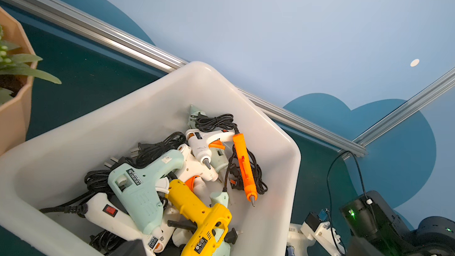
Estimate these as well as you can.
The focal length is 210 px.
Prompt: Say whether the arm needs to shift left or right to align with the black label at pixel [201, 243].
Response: left

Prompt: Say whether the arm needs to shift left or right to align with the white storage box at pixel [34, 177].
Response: left

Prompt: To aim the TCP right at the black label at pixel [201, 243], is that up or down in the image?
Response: down

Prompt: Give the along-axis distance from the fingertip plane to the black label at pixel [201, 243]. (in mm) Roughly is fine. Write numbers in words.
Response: one hundred twelve millimetres

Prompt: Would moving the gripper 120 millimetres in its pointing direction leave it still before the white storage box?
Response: no

